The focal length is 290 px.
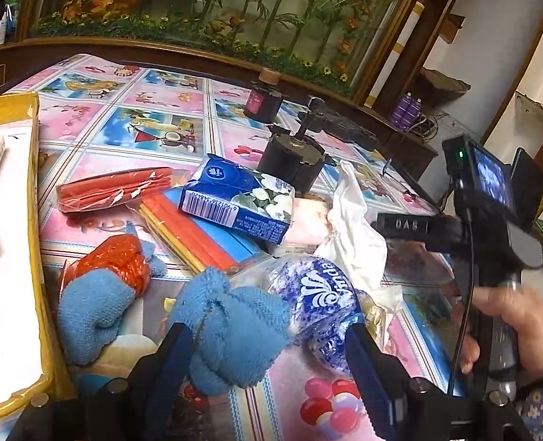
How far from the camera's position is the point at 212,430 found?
106mm

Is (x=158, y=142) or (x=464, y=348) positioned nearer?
(x=464, y=348)

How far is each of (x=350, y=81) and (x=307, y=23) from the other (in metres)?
0.40

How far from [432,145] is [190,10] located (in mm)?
1598

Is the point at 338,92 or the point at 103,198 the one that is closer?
the point at 103,198

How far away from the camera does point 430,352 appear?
7.80 inches

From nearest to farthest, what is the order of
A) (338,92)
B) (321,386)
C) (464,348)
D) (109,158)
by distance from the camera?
1. (321,386)
2. (464,348)
3. (109,158)
4. (338,92)

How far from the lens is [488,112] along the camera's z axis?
1.25 metres

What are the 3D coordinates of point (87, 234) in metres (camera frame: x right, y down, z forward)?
(-0.126, 0.006, 0.168)

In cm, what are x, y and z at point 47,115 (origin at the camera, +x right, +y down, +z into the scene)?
(-28.4, -14.4, 26.7)

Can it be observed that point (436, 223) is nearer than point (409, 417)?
No

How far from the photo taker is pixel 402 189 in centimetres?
49.3

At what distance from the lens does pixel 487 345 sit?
15.8cm

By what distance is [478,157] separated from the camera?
0.630 ft

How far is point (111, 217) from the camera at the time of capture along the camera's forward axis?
189 millimetres

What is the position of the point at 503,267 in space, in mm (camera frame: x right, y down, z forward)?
(174, 29, 161)

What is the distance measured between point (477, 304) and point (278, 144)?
0.21 meters

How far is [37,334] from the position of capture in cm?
7.4

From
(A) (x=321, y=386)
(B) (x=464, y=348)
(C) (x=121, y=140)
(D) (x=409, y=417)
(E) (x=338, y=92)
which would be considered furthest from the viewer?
(E) (x=338, y=92)

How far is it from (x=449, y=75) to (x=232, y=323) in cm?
210.9

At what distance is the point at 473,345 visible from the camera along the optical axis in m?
0.17

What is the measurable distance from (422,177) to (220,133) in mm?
1685

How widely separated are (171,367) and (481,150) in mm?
275
